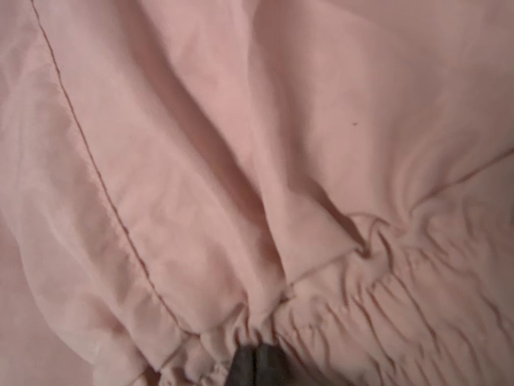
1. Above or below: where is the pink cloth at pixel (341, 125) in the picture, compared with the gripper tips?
Above.
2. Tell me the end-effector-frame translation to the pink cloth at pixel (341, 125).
Right: 2.8 cm, up: 5.6 cm, forward: 3.3 cm.
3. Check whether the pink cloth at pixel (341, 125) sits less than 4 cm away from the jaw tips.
Nope.
